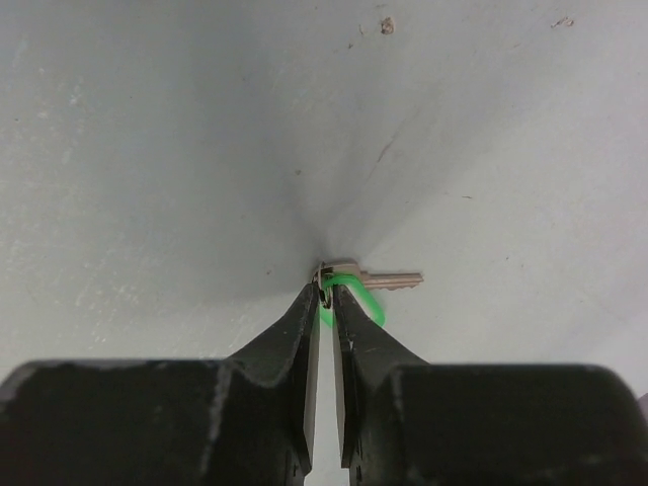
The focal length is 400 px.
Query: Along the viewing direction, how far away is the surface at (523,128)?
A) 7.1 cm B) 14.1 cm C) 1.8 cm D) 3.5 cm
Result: B
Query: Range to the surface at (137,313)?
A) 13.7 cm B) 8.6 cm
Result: A
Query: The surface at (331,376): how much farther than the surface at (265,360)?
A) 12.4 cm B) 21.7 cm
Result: A
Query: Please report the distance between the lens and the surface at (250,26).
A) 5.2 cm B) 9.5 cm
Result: B
